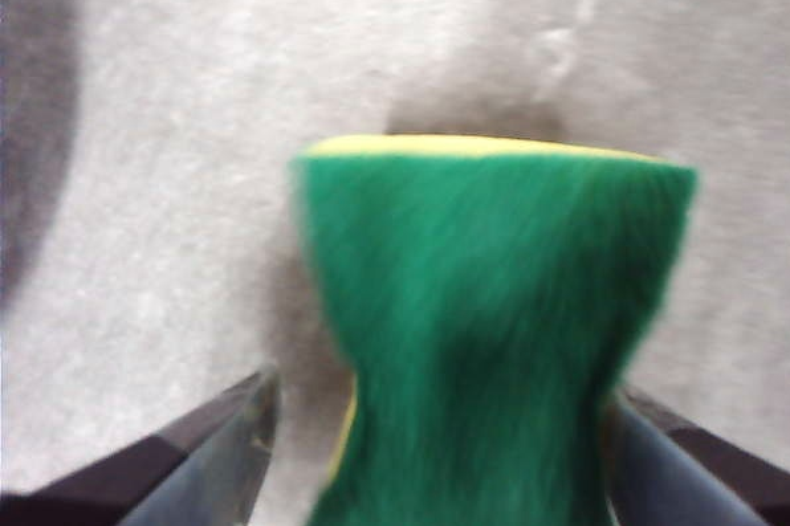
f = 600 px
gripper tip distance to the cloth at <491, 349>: 0.04 meters.
